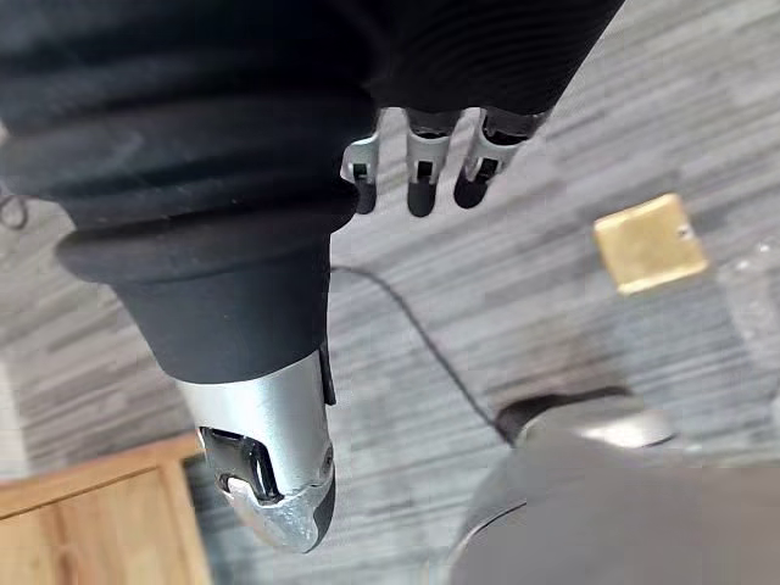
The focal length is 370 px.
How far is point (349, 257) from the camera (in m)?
0.681
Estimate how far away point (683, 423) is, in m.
0.479
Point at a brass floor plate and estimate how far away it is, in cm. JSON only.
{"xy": [648, 243], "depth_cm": 51.8}
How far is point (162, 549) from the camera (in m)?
0.580
